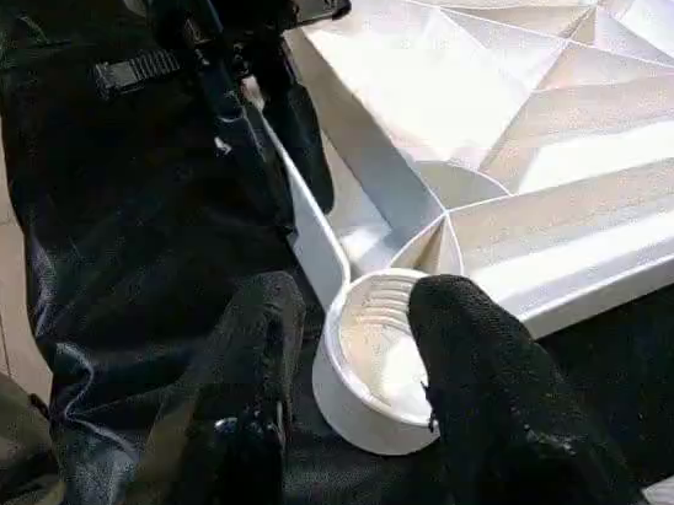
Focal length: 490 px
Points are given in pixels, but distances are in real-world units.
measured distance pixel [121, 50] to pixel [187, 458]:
0.258 meters.
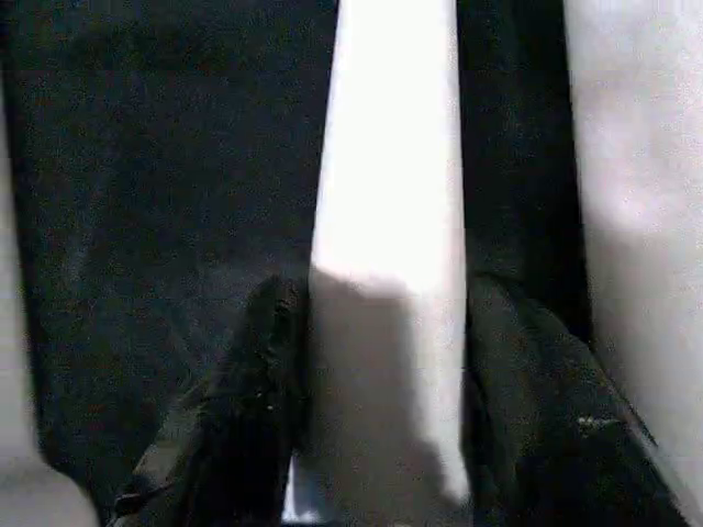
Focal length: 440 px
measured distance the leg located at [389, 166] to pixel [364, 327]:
0.040 meters.
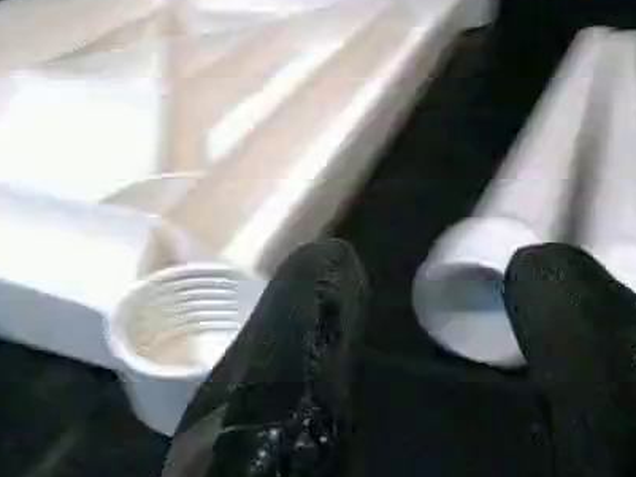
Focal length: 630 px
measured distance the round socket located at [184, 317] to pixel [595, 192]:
0.165 meters.
